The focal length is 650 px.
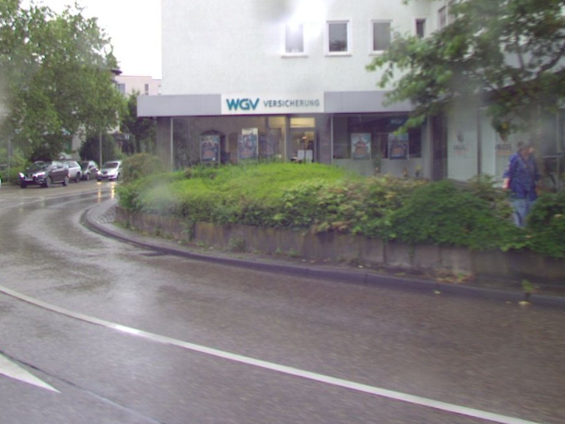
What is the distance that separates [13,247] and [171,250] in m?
3.61

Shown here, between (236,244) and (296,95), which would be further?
(296,95)

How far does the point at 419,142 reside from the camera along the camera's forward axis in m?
26.4

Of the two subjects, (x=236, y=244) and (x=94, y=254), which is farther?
(x=94, y=254)

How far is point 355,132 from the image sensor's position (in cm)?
2626

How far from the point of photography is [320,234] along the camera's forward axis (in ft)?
31.8

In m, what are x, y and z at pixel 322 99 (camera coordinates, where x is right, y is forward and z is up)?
(1.27, 20.62, 3.50)

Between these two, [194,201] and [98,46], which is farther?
[98,46]

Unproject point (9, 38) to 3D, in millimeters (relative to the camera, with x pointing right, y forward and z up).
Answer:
(-20358, 45944, 12483)

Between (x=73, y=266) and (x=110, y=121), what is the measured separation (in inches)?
1741

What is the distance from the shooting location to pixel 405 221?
8.64m

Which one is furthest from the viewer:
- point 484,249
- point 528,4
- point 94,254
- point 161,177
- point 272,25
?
point 272,25

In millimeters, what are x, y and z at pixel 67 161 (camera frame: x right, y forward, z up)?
(-21261, 62424, 4803)

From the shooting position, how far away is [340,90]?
21493 mm

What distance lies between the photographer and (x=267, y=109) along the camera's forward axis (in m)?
20.6

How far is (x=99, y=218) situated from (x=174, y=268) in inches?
291

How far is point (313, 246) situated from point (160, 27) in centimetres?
1369

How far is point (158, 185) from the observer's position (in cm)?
1659

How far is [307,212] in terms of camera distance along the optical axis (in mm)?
10038

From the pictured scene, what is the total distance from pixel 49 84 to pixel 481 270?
5367 cm

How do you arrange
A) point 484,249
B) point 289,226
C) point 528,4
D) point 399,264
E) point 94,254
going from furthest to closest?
point 94,254, point 289,226, point 399,264, point 484,249, point 528,4

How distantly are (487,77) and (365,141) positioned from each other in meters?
12.9

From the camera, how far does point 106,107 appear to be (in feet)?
168
